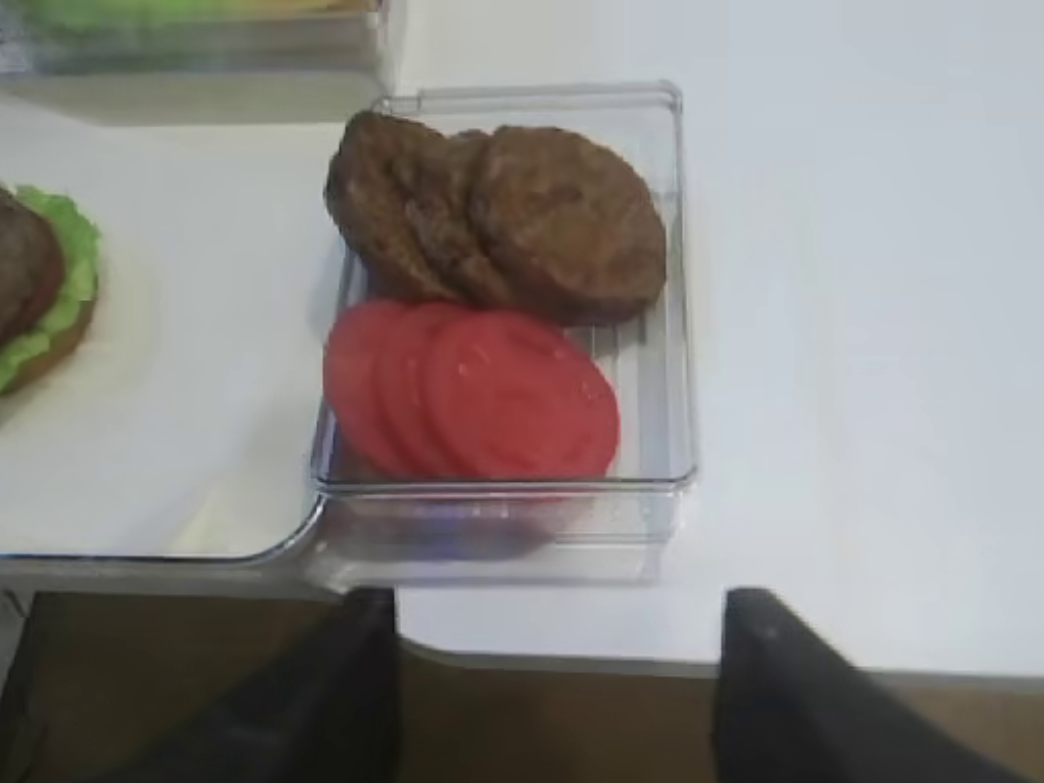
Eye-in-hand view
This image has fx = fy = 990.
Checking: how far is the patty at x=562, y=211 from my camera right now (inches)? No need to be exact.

16

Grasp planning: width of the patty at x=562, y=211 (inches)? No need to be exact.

4

